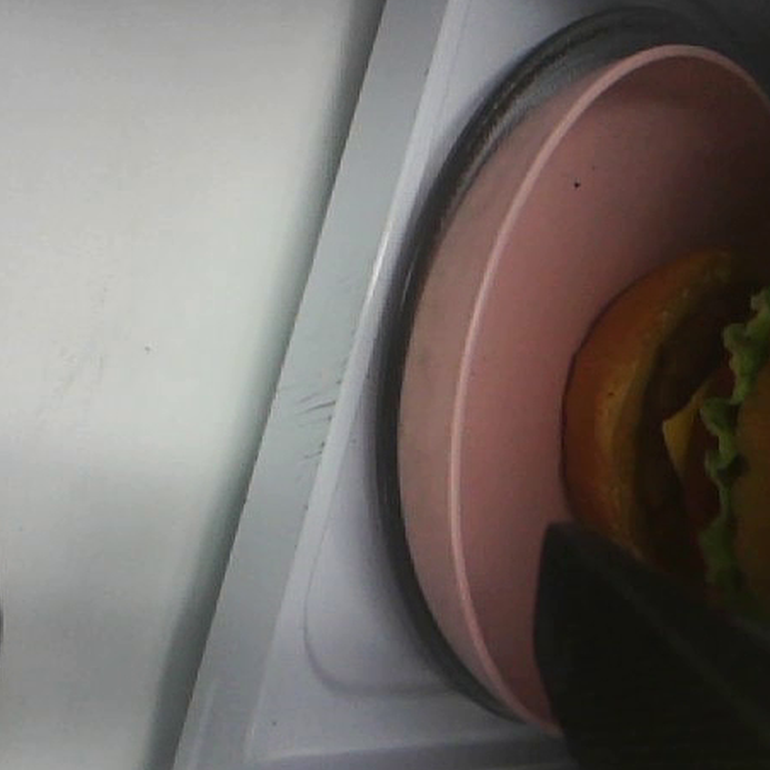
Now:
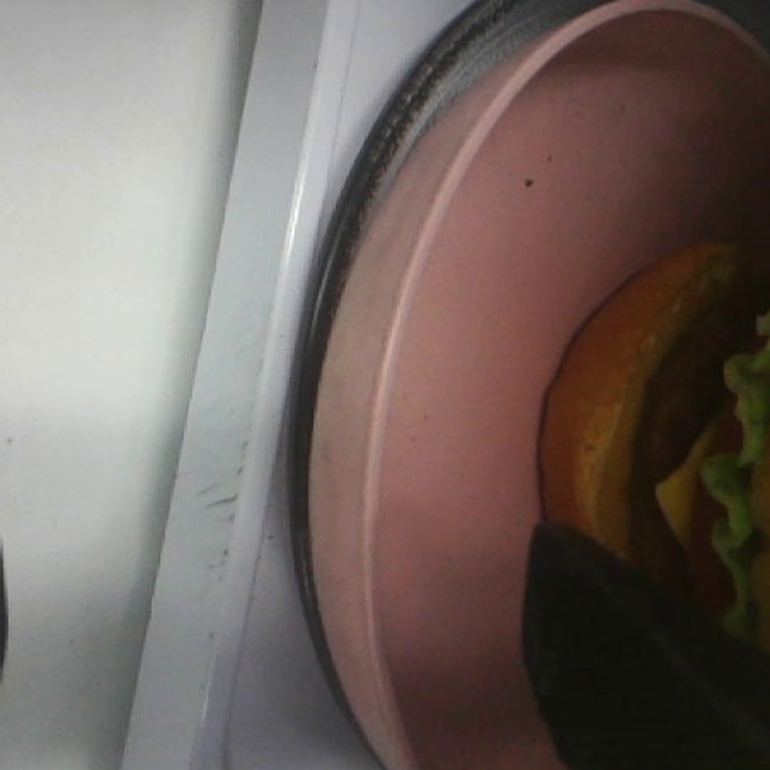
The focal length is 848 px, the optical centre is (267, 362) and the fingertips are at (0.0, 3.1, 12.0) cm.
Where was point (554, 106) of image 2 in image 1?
[601, 128]
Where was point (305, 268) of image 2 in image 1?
[405, 229]
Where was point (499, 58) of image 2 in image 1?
[563, 84]
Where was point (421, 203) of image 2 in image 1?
[506, 192]
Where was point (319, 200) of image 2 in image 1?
[419, 177]
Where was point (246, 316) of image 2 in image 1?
[351, 265]
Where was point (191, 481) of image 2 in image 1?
[291, 393]
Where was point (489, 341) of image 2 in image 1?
[536, 309]
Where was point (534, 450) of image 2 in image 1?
[560, 402]
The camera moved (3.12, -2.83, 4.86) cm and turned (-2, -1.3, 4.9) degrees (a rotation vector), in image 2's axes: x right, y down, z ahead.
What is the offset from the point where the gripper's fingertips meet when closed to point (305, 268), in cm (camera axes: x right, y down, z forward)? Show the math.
Same point in image 1: (405, 229)
Lens distortion: small
Corrected for the turn = (405, 229) rotated by (2, 1.3, -4.9) degrees = (412, 186)
Shift in x = 412 − 305 = 107 px
Pixels from centre = 412 − 267 = 145 px
Depth = (focal length × move right − pixels from centre × move ahead) ÷ shift = (848 × 3.12 − 145 × 4.86) ÷ 107 = (2645.76 − 704.7) ÷ 107 = 1941.06 ÷ 107 = 18.1 cm
Right of the camera = (x − centre x) × depth ÷ focal length = (305 − 267) × 18.1 ÷ 848 = 0.8 cm
Down from the camera = (y − centre y) × depth ÷ focal length = (268 − 362) × 18.1 ÷ 848 = -2.0 cm
From the fingertips = (right, down, depth) − fingertips = (0.8, -2.0, 18.1) − (0.0, 3.1, 12.0) = (0.8, -5.1, 6.1) cm
Would the fingertips close on that exact spot? no
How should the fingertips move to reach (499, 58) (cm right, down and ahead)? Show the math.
Same point in image 1: (563, 84)
Lens distortion: small
Corrected for the turn = (563, 84) rotated by (2, 1.3, -4.9) degrees = (562, 23)
Shift in x = 562 − 499 = 63 px
Pixels from centre = 562 − 267 = 295 px
Depth = (focal length × move right − pixels from centre × move ahead) ÷ shift = (848 × 3.12 − 295 × 4.86) ÷ 63 = (2645.76 − 1433.7) ÷ 63 = 1212.06 ÷ 63 = 19.2 cm
Right of the camera = (x − centre x) × depth ÷ focal length = (499 − 267) × 19.2 ÷ 848 = 5.3 cm
Down from the camera = (y − centre y) × depth ÷ focal length = (58 − 362) × 19.2 ÷ 848 = -6.9 cm
From the fingertips = (right, down, depth) − fingertips = (5.3, -6.9, 19.2) − (0.0, 3.1, 12.0) = (5.3, -10.0, 7.2) cm
Would the fingertips close on that exact spot? no
